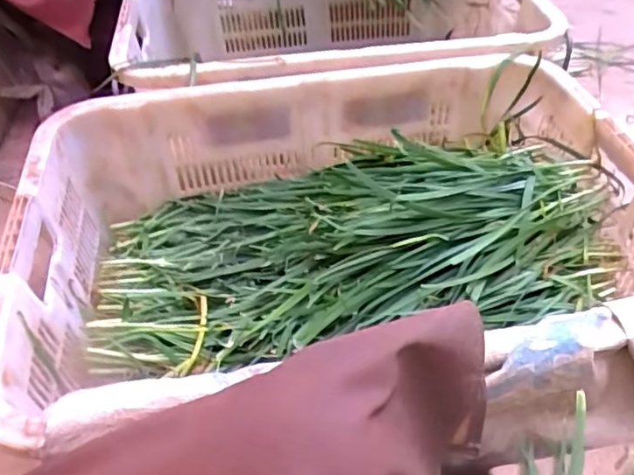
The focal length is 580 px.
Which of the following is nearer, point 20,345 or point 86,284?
point 20,345

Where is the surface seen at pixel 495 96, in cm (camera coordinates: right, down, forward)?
(25.6, -20.2, 81.5)

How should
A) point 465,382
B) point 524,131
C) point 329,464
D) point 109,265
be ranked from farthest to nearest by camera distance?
point 524,131 > point 109,265 > point 465,382 > point 329,464

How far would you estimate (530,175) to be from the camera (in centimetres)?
66.2

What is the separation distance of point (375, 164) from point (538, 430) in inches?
17.69

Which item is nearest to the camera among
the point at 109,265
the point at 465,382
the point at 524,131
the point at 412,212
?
the point at 465,382

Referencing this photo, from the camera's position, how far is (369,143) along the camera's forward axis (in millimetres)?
833

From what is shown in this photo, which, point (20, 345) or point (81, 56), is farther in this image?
point (81, 56)

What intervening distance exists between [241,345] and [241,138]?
0.305 meters

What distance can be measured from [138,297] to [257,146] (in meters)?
0.262

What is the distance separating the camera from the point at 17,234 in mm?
576

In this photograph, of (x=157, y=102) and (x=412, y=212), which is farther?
(x=157, y=102)

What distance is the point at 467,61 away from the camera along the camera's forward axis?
0.811 m

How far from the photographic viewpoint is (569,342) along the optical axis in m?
0.446

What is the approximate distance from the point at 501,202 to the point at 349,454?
406 millimetres

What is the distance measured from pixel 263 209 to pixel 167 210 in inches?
5.38

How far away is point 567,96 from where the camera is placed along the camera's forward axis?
0.739 m

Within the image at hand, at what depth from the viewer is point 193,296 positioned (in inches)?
26.49

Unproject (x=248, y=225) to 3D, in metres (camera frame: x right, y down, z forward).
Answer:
(-0.088, -0.016, 0.753)

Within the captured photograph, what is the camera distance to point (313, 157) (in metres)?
0.854

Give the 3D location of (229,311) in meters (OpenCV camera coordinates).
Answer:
(-0.099, 0.085, 0.663)

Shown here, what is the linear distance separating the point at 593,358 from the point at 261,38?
93.7cm

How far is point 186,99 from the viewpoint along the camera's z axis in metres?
0.749
